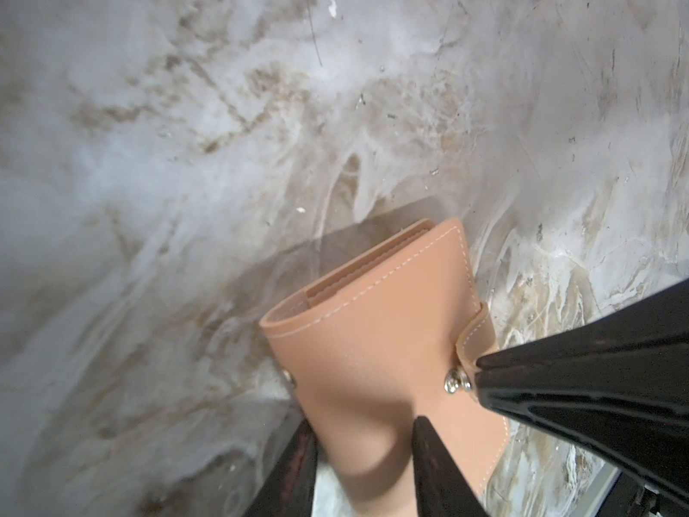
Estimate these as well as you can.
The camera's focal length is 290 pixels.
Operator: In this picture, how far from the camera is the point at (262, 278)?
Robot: 8.8 cm
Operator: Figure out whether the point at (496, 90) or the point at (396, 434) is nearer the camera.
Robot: the point at (396, 434)
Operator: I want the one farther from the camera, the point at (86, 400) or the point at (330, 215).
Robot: the point at (330, 215)
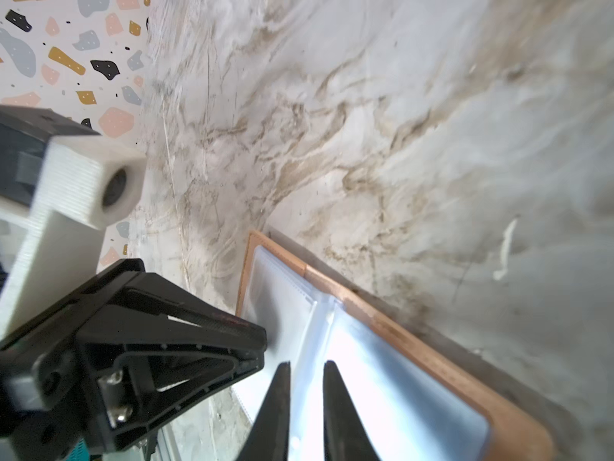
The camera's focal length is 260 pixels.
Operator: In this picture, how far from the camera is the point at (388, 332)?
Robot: 10.3 cm
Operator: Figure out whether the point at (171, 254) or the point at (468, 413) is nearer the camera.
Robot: the point at (468, 413)
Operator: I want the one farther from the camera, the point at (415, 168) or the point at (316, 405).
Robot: the point at (316, 405)
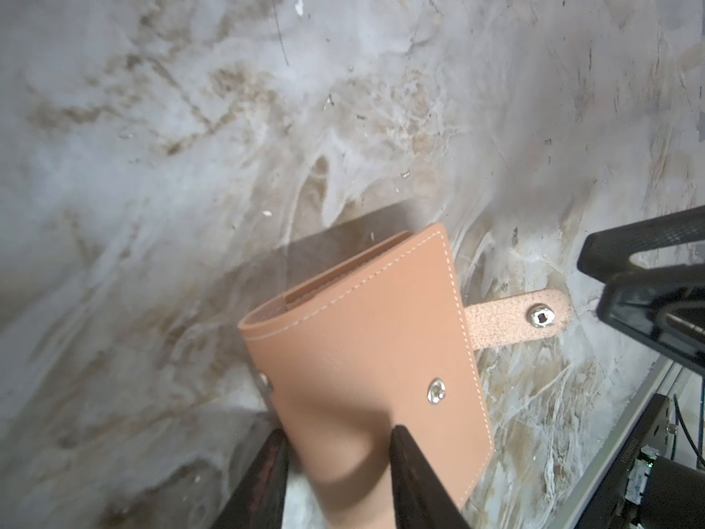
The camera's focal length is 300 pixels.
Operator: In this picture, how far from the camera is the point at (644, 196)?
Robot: 27.8 cm
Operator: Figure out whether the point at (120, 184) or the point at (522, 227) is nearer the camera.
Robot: the point at (120, 184)
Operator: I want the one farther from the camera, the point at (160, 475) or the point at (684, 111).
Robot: the point at (684, 111)
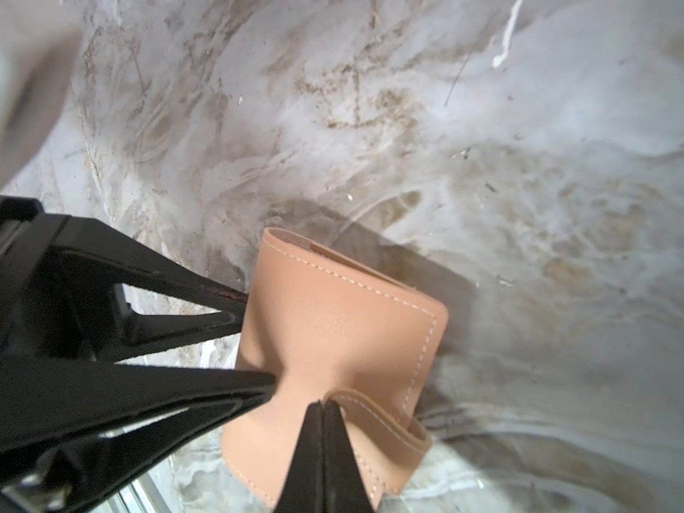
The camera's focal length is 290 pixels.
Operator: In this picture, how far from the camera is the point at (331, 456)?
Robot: 7.0 cm
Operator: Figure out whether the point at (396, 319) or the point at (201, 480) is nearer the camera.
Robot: the point at (396, 319)
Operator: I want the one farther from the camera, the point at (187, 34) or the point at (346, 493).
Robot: the point at (187, 34)
